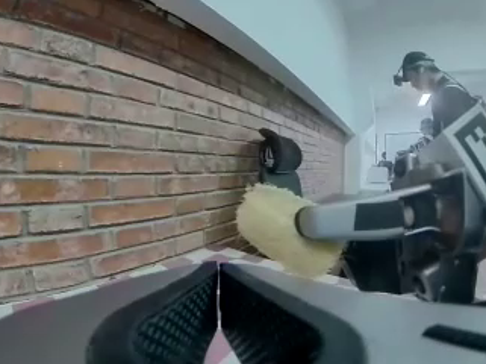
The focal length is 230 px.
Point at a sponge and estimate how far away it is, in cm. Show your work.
Pixel: (268, 210)
Opposite edges: (243, 198), (336, 262)
Size in the image = √((336 - 243)² + (262 - 198)²) = 113 px
True size ≈ 8.9 cm
Distance from the camera = focal length × true size / size in the image = 230 × 8.9 / 113 = 18.1 cm
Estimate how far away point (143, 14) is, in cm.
55.1
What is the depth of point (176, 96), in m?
0.643
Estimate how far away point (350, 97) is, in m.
2.330
